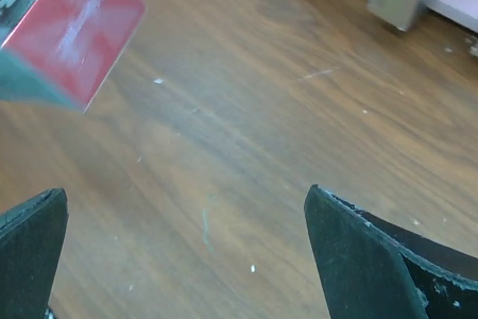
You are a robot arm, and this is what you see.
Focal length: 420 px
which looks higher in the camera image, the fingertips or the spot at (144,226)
the fingertips
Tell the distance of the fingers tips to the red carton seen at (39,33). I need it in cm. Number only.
7.9
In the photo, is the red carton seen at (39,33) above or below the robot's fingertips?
above
